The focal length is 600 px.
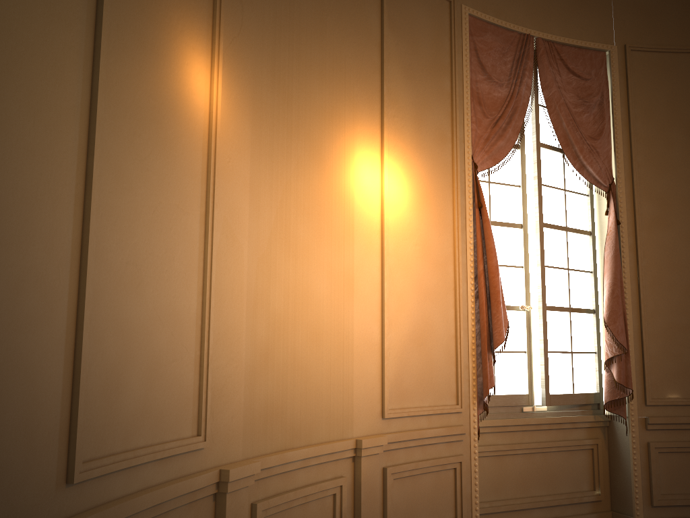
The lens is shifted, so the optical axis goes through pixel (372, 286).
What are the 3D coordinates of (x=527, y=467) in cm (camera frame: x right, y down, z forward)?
(111, 130, 428)

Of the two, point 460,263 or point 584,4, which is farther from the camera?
point 584,4

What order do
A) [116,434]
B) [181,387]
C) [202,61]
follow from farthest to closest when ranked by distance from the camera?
1. [202,61]
2. [181,387]
3. [116,434]

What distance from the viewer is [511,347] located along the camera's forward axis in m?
4.34

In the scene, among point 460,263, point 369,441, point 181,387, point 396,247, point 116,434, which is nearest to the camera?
point 116,434

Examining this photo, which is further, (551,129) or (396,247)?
(551,129)

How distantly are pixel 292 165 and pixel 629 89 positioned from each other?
10.3ft

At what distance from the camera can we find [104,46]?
166 centimetres

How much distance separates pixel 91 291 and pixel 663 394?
412 centimetres

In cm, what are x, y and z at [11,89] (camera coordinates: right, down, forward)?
(-79, -43, 131)

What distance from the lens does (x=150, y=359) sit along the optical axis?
1903 millimetres

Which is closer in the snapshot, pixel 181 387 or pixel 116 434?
pixel 116 434

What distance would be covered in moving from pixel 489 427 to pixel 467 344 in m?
0.70

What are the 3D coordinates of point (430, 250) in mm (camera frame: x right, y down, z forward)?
(362, -226, 3753)

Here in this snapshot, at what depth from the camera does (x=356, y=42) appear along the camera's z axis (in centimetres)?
342

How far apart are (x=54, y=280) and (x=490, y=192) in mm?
3469

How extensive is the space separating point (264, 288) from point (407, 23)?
218cm

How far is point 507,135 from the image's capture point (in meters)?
4.22

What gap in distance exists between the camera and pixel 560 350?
4418mm

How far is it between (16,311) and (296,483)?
5.60 feet

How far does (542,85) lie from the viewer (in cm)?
451

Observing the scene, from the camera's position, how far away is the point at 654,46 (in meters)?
4.76

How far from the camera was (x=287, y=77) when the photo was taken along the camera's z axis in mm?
2870
